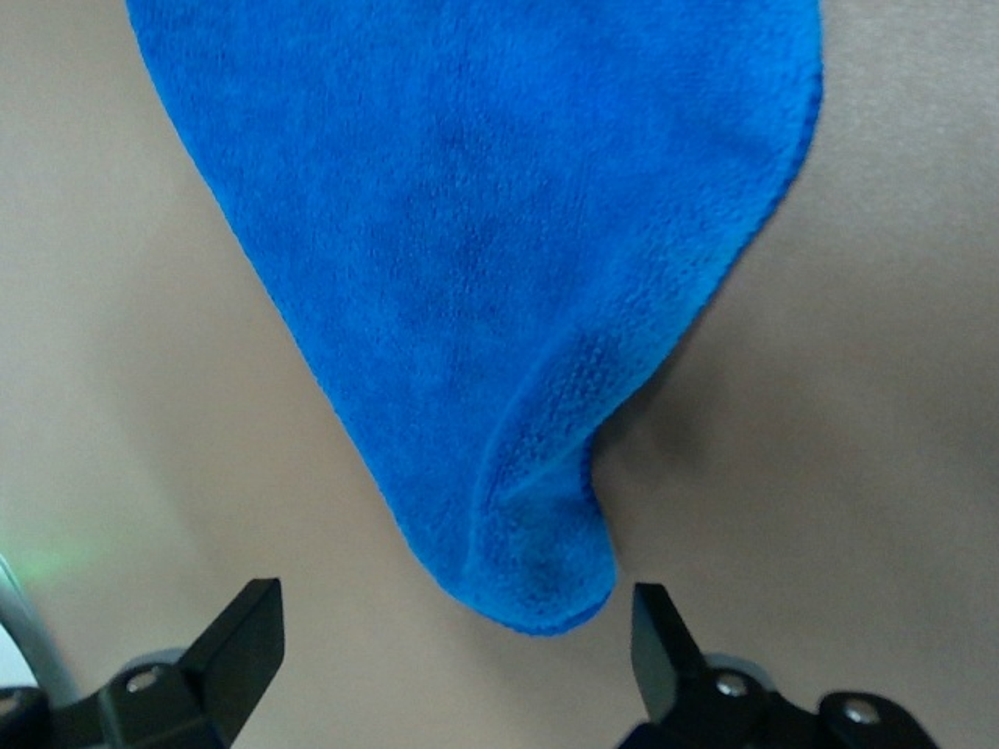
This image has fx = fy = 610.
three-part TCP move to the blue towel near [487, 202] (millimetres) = 7 to the right / 108 up / 21 forward
